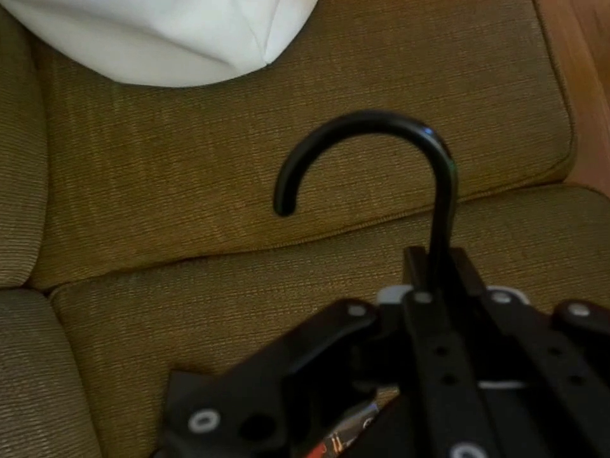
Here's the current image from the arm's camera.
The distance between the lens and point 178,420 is 0.09 meters.
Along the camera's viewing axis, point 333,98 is 0.53 meters out.
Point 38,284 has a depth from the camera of 0.51 meters.
